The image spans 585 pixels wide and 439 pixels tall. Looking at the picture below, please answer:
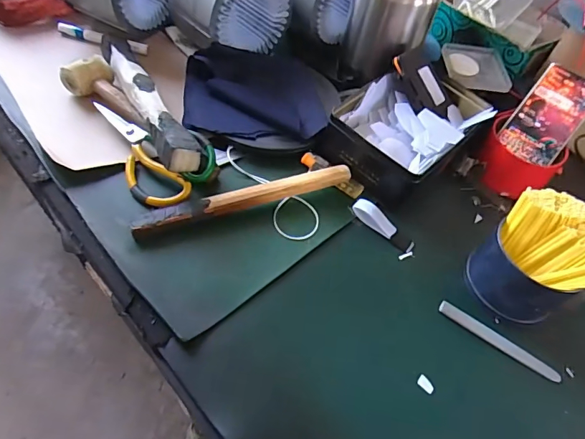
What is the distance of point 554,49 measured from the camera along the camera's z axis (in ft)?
2.31

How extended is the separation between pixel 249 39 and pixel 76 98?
0.26 metres

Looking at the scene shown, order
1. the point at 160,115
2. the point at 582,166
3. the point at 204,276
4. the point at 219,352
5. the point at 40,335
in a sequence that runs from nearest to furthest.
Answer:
the point at 219,352 < the point at 204,276 < the point at 160,115 < the point at 582,166 < the point at 40,335

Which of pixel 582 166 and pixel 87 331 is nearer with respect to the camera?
pixel 582 166

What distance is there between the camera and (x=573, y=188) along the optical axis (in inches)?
25.01

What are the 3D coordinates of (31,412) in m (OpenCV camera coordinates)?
(-0.610, 0.451, 0.992)

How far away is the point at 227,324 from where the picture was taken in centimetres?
40.8

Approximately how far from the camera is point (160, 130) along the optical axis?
18.35 inches

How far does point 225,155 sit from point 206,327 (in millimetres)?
233

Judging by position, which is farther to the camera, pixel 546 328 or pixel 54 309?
pixel 54 309

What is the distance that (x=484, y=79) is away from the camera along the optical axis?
69.2 cm

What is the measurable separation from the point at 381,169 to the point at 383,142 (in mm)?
45

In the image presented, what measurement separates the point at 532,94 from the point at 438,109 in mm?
130

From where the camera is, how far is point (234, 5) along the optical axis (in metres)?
0.58

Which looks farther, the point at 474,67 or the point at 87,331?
the point at 87,331

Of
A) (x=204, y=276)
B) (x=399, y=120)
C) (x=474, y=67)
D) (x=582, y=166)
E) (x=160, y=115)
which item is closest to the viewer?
(x=204, y=276)

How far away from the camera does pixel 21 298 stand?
1.14 meters

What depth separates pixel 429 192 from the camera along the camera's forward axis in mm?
570

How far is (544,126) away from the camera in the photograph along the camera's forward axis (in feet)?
1.89

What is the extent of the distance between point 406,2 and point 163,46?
38.8 centimetres

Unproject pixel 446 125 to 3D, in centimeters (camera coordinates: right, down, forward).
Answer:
(20.7, -12.6, 56.5)

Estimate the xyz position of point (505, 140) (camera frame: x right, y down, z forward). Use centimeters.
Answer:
(29.7, -10.9, 58.7)

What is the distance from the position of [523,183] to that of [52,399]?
1102 mm
